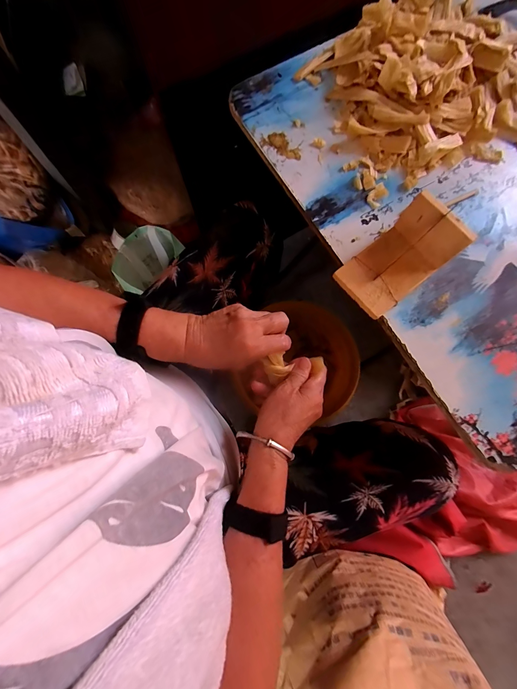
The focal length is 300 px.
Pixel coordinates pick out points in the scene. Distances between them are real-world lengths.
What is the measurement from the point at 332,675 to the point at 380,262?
0.567m

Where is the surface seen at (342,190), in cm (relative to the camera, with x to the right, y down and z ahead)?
(10.8, -20.0, 38.3)

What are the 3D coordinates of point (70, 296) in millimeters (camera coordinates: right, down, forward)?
(-189, -48, 297)

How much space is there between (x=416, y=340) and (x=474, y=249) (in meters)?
0.142

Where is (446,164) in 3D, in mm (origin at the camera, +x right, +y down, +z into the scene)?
(246, -235, 388)

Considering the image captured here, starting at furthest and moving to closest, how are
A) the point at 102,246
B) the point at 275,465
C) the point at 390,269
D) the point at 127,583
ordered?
the point at 102,246 → the point at 390,269 → the point at 275,465 → the point at 127,583

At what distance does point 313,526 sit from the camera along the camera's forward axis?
379 millimetres

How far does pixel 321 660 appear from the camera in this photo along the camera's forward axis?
0.450m

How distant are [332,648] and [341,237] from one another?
0.606m

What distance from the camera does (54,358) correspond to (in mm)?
184

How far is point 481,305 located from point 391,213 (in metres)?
0.156

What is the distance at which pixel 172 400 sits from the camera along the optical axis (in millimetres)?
300

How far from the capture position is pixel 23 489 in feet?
0.491

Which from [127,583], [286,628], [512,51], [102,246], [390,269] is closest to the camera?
[127,583]

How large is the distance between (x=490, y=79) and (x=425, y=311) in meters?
0.345

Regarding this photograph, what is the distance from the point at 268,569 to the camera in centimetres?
27.2

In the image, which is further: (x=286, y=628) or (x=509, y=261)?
(x=286, y=628)

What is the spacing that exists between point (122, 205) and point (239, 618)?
0.868m

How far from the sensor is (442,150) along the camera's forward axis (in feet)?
1.204

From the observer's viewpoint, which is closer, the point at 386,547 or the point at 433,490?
the point at 433,490

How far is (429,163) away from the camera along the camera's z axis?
377 millimetres

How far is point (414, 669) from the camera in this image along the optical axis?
0.419 metres

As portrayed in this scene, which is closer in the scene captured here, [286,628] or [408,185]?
[408,185]
